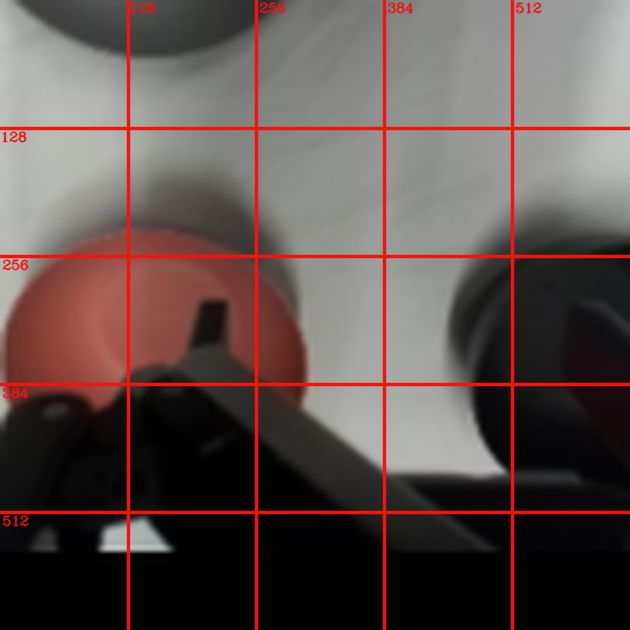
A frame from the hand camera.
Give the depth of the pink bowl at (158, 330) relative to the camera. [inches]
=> Approx. 16.3 inches.
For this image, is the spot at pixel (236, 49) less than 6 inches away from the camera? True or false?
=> False.
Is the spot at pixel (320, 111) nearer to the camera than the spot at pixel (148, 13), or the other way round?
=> The spot at pixel (148, 13).
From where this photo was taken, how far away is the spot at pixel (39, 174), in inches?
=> Approx. 14.3 inches.
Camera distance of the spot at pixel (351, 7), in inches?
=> Approx. 13.4 inches.
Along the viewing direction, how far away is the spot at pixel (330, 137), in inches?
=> Approx. 14.7 inches.
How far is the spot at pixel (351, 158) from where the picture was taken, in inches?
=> Approx. 15.0 inches.
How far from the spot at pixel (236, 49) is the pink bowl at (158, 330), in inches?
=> Approx. 7.3 inches.
